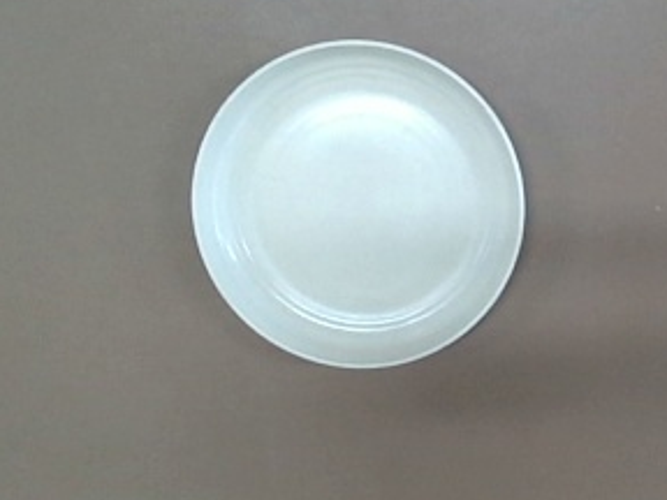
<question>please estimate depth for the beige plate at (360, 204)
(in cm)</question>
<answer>55.7 centimetres</answer>
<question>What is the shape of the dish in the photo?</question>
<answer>Round</answer>
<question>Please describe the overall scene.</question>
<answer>A single pale, glossy plate rests on a plain grey-brown surface and is viewed from above. The plate is empty, and light reflects softly from its raised rim and inner edge. No other distinct objects are visible around it.</answer>
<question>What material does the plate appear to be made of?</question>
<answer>Glazed ceramic or glossy plastic</answer>
